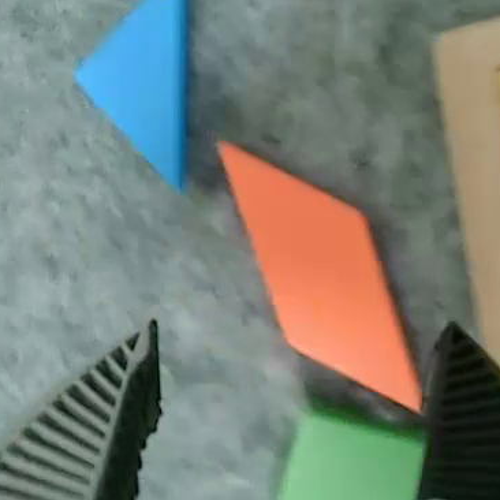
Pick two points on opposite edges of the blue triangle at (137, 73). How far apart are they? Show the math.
Real span ≈ 2.5 cm
Edge pixels: (75, 73), (189, 73)
Span in pixels = 189 − 75 = 114 px
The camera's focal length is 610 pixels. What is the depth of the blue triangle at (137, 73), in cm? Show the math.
Distance from the camera = focal length × real span / span in pixels = 610 × 2.5 / 114 = 13.4 cm
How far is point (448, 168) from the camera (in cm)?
13.9
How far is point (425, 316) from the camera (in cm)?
14.6
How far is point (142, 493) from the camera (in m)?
0.16
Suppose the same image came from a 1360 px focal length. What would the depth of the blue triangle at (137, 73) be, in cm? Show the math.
Distance from the camera = focal length × real span / span in pixels = 1360 × 2.5 / 114 = 29.8 cm
